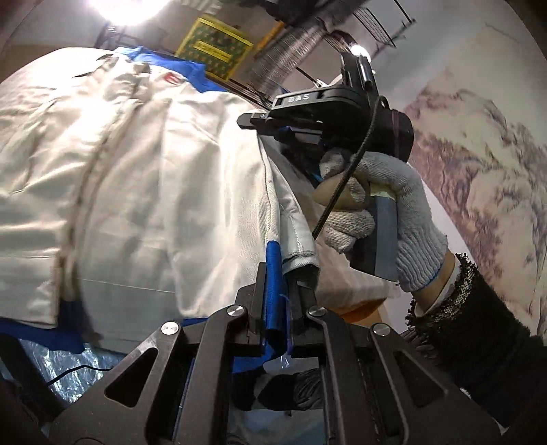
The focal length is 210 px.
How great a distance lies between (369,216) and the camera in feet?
0.496

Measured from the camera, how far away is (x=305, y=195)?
44.8 cm

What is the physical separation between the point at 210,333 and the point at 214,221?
179 millimetres

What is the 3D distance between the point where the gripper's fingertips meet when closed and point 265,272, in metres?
0.023

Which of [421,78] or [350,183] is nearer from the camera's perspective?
[350,183]

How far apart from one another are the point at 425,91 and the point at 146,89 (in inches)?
62.75

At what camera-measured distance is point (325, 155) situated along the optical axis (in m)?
0.177

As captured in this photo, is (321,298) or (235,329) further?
(321,298)

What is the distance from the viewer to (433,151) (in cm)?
92.2

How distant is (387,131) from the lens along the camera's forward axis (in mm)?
138

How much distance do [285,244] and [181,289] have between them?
104 mm

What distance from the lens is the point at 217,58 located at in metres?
0.836

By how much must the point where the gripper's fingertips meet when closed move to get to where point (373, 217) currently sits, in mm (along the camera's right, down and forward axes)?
(78, -34, 21)

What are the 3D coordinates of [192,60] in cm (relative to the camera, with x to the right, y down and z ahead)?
(-42.2, -80.8, 80.3)

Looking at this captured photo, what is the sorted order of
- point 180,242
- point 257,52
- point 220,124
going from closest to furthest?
point 180,242 → point 220,124 → point 257,52

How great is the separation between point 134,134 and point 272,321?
0.281 meters

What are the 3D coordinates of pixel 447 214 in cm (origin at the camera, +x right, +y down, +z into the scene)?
(89.0, -0.7, 80.9)

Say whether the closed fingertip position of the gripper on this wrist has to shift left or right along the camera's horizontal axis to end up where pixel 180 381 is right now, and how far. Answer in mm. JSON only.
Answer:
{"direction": "left", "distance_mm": 32}

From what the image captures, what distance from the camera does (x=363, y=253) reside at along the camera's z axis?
0.153 meters

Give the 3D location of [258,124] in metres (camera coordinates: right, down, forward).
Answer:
(-0.018, -0.099, 0.211)

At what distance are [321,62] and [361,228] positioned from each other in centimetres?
161.3

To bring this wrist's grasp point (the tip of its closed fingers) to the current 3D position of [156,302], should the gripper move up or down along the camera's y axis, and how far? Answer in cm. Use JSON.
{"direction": "down", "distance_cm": 3.9}

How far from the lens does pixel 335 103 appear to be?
14.4cm

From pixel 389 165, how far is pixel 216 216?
0.188 metres

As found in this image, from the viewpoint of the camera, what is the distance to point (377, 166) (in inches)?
5.65

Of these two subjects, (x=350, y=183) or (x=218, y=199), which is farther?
(x=218, y=199)

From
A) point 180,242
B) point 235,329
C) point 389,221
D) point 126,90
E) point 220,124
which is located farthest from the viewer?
point 220,124
